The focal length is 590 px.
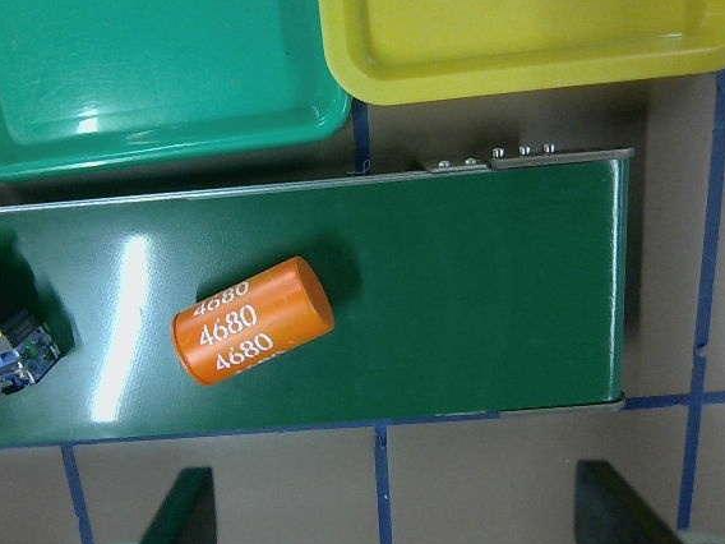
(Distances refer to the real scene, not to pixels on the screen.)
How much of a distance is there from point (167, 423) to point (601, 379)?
0.272 metres

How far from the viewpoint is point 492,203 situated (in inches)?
13.26

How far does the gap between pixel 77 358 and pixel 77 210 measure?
94 mm

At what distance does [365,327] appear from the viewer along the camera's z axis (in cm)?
35.9

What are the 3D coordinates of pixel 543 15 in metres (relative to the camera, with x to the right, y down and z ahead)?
(0.113, -0.160, 0.371)

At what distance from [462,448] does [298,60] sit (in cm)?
30.8

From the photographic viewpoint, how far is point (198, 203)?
336mm

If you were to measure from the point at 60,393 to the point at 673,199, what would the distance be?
42.2cm

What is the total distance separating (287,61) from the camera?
0.376m

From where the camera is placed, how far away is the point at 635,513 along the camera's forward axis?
120 millimetres

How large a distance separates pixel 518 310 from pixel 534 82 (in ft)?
0.448

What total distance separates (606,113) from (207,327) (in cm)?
28.7

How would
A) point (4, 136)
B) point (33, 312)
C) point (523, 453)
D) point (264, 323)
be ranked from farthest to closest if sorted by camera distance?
point (523, 453), point (4, 136), point (33, 312), point (264, 323)

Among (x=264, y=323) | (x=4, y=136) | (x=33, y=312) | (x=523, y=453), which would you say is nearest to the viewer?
(x=264, y=323)

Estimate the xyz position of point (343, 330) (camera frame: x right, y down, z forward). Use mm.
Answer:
(-11, 35, 360)

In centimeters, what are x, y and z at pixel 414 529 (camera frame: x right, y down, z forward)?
(4.2, 20.8, 48.4)

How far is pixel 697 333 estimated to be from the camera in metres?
0.437

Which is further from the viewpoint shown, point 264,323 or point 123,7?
point 123,7

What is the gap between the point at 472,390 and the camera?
0.370 meters

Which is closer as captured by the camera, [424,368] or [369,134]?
[424,368]

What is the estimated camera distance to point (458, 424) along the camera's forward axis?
0.456 metres

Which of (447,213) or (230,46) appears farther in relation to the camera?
(230,46)

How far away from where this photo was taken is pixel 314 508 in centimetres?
47.7
